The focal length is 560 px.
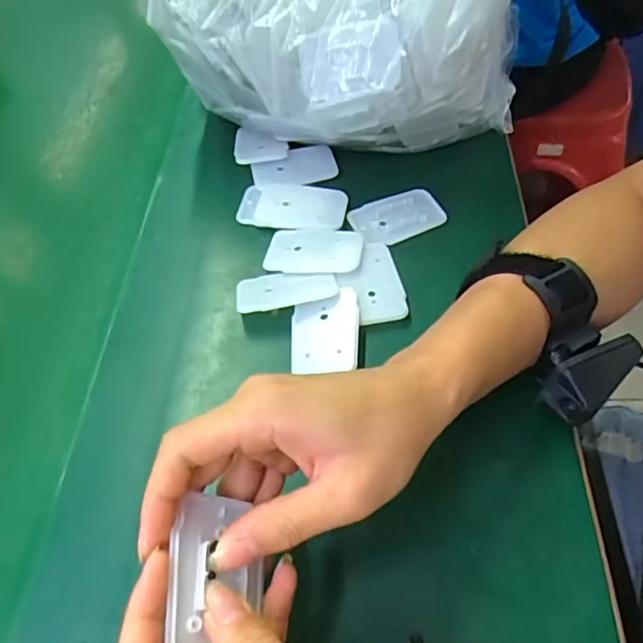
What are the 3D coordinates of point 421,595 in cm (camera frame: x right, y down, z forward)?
(5.1, 13.9, 28.7)

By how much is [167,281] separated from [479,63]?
27.5 cm

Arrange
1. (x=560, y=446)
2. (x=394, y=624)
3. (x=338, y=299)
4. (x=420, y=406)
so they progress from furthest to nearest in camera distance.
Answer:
(x=338, y=299)
(x=560, y=446)
(x=394, y=624)
(x=420, y=406)

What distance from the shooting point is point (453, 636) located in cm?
27.4

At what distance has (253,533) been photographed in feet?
0.744

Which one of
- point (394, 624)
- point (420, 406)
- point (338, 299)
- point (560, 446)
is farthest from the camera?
point (338, 299)

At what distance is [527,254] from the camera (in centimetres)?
32.1

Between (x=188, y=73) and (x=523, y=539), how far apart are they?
40.1 centimetres

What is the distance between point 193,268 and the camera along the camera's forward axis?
0.420m

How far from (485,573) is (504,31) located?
359 mm

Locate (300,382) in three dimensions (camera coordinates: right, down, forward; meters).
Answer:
(-0.009, 0.026, 0.241)

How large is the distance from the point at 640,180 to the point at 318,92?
0.216 meters

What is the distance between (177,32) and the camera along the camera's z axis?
1.345 ft

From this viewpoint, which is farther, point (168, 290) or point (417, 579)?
point (168, 290)

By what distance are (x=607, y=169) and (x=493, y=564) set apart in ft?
3.078

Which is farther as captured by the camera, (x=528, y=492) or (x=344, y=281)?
(x=344, y=281)

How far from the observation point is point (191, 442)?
0.225 m

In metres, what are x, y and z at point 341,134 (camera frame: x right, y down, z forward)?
(0.015, -0.140, 0.423)

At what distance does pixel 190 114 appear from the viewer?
0.522 m

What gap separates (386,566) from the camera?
0.296m

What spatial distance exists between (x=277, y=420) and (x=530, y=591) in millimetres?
163

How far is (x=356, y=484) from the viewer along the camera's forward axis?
226 millimetres
